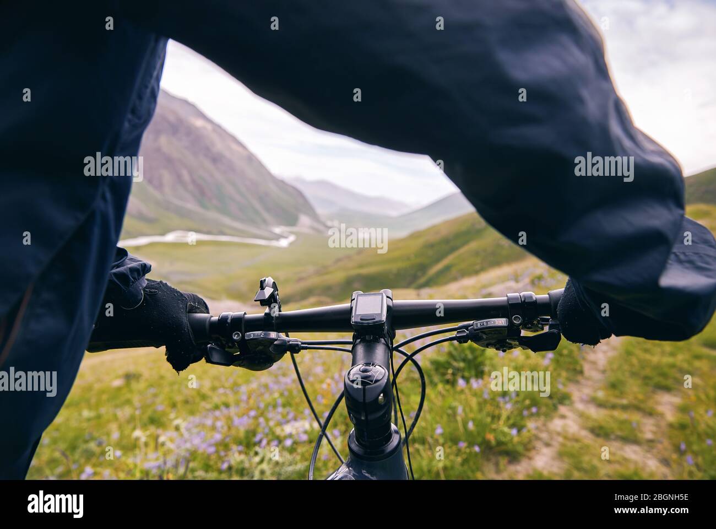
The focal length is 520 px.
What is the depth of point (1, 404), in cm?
44.6
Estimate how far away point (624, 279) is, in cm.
37.6
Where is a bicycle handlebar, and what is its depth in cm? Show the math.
Location: (400, 314)
Edge pixels: (191, 329), (558, 300)
Apparent span = √((558 − 191)² + (329 − 300)²) = 368 px
Physical span ≈ 47.1 cm
Depth = focal length × physical span ÷ apparent span = 520 × 47.1 ÷ 368 = 66.6 cm
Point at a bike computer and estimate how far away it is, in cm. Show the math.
Location: (369, 312)
Edge pixels: (369, 292), (369, 333)
Apparent span = 333 − 292 = 41 px
Physical span ≈ 4.8 cm
Depth = focal length × physical span ÷ apparent span = 520 × 4.8 ÷ 41 = 60.9 cm
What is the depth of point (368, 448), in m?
0.591
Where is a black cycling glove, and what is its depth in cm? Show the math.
Location: (151, 324)
Edge pixels: (95, 327), (208, 311)
Apparent span = √((208 − 95)² + (327 − 311)²) = 114 px
Physical span ≈ 14.7 cm
Depth = focal length × physical span ÷ apparent span = 520 × 14.7 ÷ 114 = 67.1 cm
